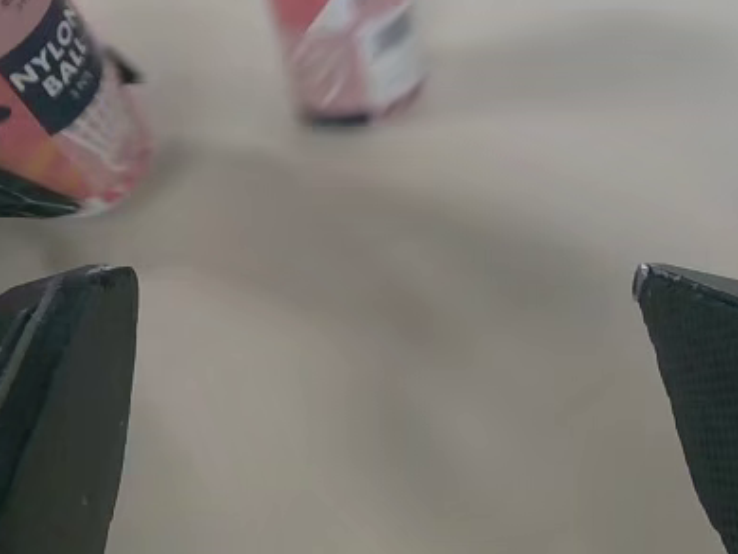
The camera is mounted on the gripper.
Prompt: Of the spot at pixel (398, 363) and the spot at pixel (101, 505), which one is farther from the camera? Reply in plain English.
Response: The spot at pixel (398, 363).

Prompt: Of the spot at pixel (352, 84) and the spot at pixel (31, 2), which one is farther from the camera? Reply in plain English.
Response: The spot at pixel (352, 84).

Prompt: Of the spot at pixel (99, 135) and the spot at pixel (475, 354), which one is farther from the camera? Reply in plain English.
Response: The spot at pixel (99, 135).

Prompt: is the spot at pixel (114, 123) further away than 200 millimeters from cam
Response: Yep

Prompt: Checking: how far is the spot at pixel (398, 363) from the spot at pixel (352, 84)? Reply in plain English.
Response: Around 152 millimeters, point to point.

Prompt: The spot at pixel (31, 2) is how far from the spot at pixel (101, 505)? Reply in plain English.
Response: I get 237 millimeters.

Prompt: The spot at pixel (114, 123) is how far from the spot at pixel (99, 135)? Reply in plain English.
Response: The distance is about 10 millimeters.

